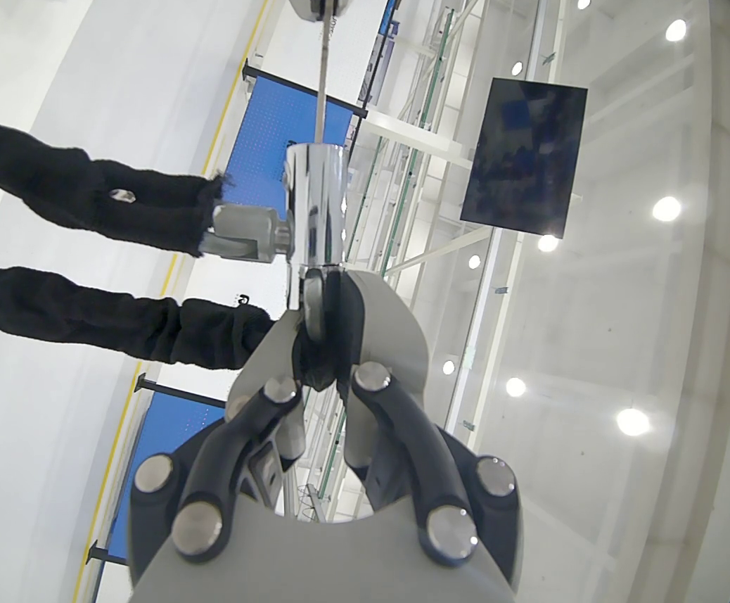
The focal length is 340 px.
1. Work out how far pixel (459, 75) is from the camera's viewpoint.
Looks like 14.1 feet.
2. Work out how far pixel (444, 337) is from the camera's viewpoint.
Looks like 14.6 feet.
3. Work out how far pixel (31, 361) is from the camera's viewpoint.
Looks like 4.2 feet.
4. Work out how far pixel (277, 136) is from the camera's viewpoint.
Looks like 8.8 feet.
5. Work out how far pixel (700, 472) is from the camera's viewpoint.
Looks like 10.3 feet.
